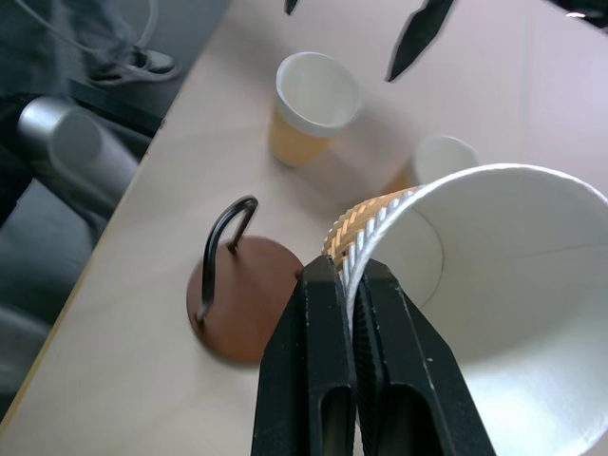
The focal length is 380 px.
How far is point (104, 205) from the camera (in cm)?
49.7
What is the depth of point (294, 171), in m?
0.370
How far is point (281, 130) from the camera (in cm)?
32.1
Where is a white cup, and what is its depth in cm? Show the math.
Position in the image: (317, 104)
Opposite edges: (310, 161), (323, 54)
Apparent span = sqrt((323 - 310)^2 + (161 - 54)^2) = 108 px
True span: about 9.2 cm
Depth = focal length * true span / apparent span = 380 * 9.2 / 108 = 32.4 cm
